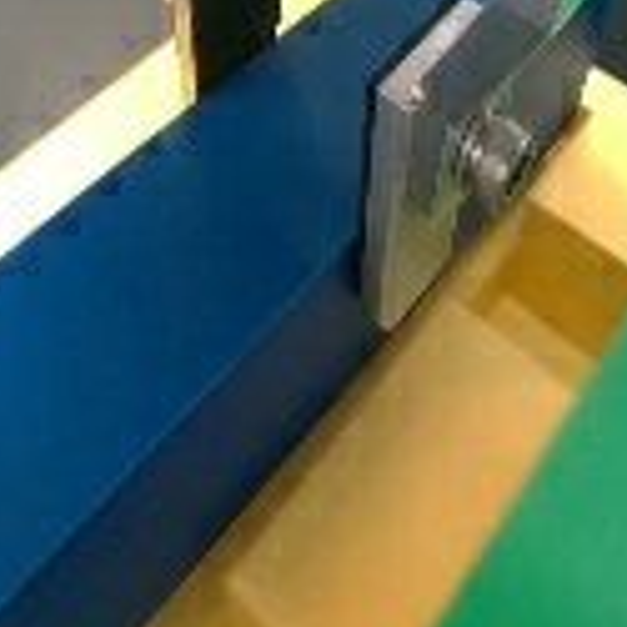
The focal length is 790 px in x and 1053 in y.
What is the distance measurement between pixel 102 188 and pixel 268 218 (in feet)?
0.103

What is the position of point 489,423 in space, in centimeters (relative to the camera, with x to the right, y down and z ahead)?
(3.4, 1.6, 15.6)

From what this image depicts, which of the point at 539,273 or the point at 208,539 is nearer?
the point at 208,539

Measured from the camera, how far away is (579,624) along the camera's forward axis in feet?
0.345

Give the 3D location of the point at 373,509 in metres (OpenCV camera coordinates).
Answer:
(0.011, 0.027, 0.145)

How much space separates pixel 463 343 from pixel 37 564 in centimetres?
9.4

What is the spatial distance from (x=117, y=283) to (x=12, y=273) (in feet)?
0.061

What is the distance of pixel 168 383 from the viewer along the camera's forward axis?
123mm

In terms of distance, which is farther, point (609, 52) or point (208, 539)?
point (609, 52)

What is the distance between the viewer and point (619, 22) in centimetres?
28.0

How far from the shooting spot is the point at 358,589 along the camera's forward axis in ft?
0.446

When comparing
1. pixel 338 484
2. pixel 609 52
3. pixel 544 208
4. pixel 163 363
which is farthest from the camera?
pixel 609 52

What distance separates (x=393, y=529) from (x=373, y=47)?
7.8cm

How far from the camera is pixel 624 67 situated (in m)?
0.284

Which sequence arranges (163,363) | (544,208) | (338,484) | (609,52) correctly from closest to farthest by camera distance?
(163,363) → (338,484) → (544,208) → (609,52)

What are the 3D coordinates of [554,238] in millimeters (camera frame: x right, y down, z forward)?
(57, -13, 191)

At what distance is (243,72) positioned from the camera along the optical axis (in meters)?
0.165

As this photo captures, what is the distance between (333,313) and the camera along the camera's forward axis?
0.147m

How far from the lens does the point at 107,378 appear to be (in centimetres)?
12.3

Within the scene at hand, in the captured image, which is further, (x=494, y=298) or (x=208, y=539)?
(x=494, y=298)

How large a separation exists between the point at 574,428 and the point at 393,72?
0.050 meters

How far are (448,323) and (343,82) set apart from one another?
4.4 centimetres

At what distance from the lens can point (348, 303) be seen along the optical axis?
150 mm
